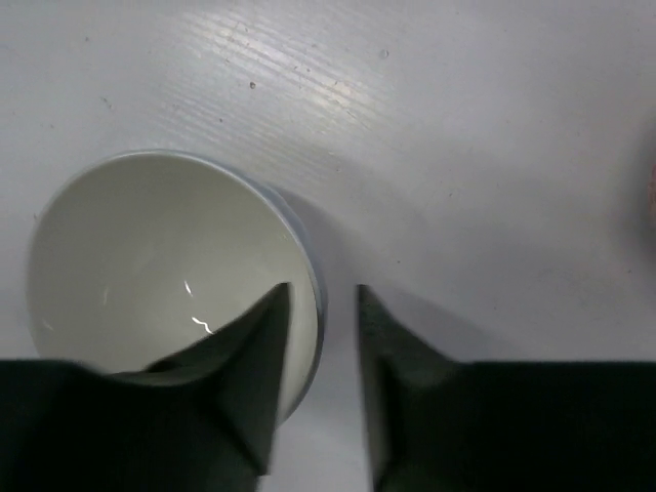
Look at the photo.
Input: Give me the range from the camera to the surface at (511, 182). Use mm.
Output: Approximately 182 millimeters.
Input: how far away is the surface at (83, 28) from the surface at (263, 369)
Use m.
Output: Approximately 0.200 meters.
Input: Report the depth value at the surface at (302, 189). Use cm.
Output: Approximately 19.5 centimeters.
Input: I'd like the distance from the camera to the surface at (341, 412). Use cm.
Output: Approximately 21.3 centimeters.
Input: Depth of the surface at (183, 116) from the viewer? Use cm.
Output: Approximately 19.7 centimeters.
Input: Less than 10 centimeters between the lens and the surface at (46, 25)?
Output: No.
